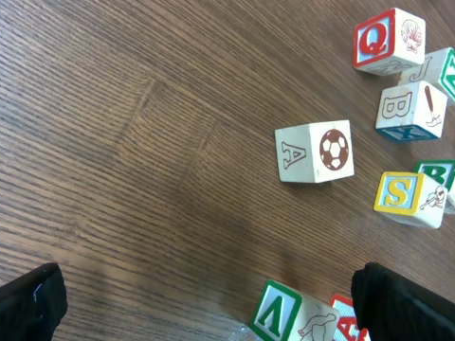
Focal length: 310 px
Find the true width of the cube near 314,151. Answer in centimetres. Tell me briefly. The estimated width of the cube near 314,151 is 4.1 cm.
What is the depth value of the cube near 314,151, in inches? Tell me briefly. The distance from the camera to the cube near 314,151 is 6.1 in.
